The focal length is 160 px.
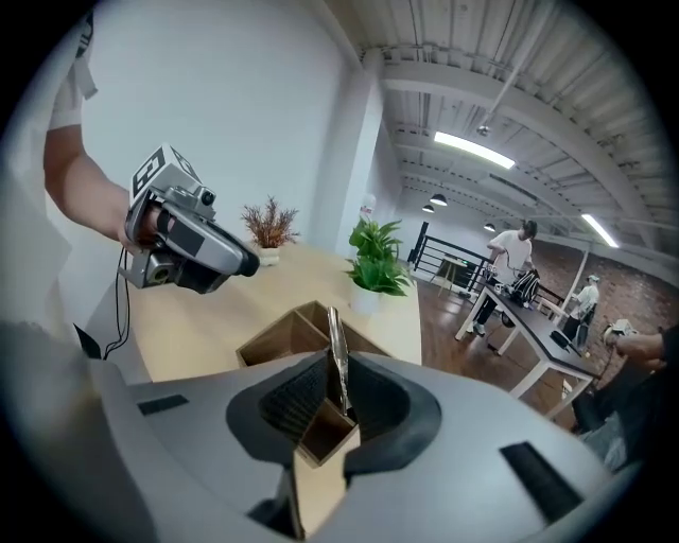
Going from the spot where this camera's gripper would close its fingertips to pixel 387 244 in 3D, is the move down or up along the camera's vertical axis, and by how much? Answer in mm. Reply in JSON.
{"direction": "up", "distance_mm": 129}

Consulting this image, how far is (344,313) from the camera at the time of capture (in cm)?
48.0

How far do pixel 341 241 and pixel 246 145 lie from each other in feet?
3.952

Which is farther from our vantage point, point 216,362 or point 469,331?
point 469,331

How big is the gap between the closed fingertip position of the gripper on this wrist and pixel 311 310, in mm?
202

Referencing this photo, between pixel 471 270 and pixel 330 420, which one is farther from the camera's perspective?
pixel 471 270

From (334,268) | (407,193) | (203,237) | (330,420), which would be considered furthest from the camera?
(407,193)

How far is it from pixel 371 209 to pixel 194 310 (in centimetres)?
226.2

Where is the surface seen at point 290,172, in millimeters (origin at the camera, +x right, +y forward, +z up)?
(-340, 1028, 731)

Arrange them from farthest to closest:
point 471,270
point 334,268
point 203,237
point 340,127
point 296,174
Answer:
point 471,270 > point 340,127 > point 296,174 > point 334,268 > point 203,237

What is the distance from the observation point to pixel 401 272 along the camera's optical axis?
0.432m

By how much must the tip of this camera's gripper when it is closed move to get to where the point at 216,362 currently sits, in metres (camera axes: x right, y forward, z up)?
(-0.222, 0.133, -0.118)

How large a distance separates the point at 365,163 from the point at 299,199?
0.914 meters

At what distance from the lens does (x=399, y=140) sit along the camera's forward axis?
261.9cm

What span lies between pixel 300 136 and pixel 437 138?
1.841 metres

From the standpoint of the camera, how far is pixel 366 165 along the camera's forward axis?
1.588 meters

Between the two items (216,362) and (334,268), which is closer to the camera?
(216,362)

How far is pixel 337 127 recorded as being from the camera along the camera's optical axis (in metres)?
1.224

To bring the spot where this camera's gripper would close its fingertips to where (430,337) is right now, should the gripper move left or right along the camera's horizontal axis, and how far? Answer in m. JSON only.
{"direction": "right", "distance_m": 1.042}

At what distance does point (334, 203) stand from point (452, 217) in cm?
467.8

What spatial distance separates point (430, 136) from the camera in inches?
87.35

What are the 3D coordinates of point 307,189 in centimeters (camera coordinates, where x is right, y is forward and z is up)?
(-25.5, 126.3, 71.3)

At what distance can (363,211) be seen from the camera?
2142 mm

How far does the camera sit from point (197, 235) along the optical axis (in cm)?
10.8

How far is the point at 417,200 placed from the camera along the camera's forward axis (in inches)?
175.24

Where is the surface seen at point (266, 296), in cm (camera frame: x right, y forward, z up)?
(-22.0, 47.5, -7.4)

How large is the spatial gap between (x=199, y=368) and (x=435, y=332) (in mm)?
2097
